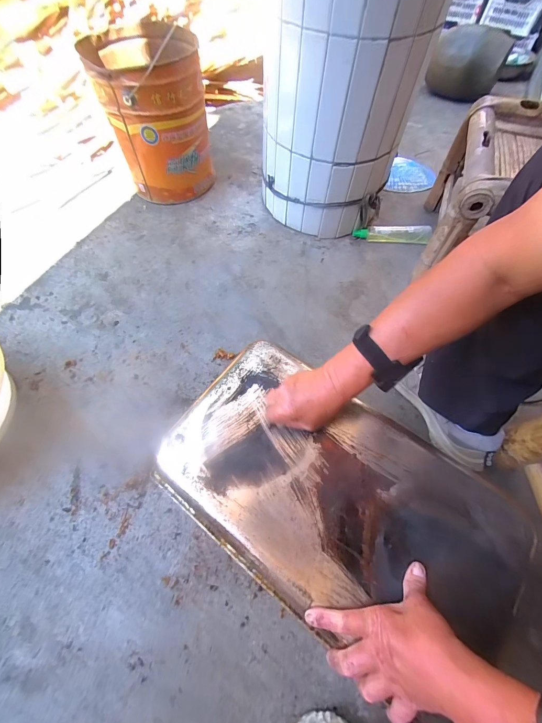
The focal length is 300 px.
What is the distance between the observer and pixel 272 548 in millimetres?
396

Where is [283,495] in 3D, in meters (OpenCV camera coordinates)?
(0.017, 0.188, 0.427)

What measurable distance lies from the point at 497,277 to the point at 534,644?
59.8 cm

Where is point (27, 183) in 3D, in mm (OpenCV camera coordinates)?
(-1401, -1027, 1664)

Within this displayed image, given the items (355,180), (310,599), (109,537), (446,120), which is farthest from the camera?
(446,120)

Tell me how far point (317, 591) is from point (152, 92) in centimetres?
107.6

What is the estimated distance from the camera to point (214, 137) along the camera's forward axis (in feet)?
3.80

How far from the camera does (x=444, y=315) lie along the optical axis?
334 mm

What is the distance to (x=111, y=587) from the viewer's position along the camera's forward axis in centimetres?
50.6

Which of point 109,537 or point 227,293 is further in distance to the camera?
point 227,293

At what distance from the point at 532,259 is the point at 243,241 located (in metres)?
0.76

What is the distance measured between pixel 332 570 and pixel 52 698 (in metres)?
0.46

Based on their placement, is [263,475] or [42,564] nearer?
[263,475]

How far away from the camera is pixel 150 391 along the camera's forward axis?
0.67m

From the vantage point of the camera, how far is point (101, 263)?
848 mm

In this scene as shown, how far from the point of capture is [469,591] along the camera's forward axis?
38.6cm

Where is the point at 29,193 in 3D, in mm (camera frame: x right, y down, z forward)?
(-1397, -979, 1676)

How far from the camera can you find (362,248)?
0.87 m

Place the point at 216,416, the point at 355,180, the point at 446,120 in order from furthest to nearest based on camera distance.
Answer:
the point at 446,120 → the point at 355,180 → the point at 216,416

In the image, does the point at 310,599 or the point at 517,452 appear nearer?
the point at 310,599

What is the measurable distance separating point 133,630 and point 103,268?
2.690ft

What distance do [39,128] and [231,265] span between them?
1.62 meters

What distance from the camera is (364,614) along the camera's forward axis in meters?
0.35
